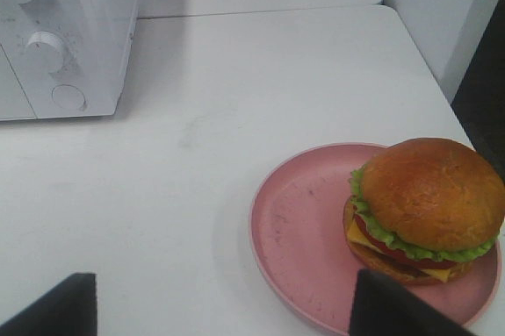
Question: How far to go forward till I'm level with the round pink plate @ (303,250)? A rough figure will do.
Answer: 25 centimeters

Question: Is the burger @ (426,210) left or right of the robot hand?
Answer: right

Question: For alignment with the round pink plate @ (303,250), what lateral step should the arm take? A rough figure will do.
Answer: 8 centimeters right

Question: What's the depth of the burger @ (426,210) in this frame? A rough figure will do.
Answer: 31 centimeters

